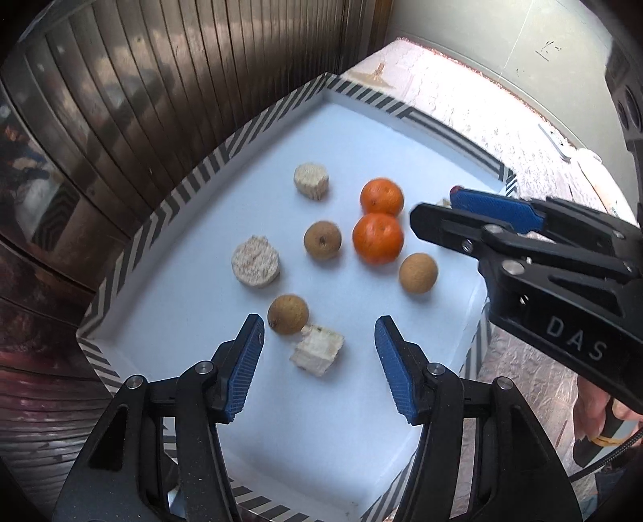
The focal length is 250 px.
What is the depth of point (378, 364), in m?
0.15
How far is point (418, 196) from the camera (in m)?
0.20
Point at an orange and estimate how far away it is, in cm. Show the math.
Position in the image: (378, 236)
Endpoints: (352, 239), (403, 239)
Apparent size = 403 - 352 = 51 px
Real size ~ 3.3 cm
Distance = focal length * real size / apparent size = 250 * 3.3 / 51 = 16.2 cm
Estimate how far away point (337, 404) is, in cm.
13.6
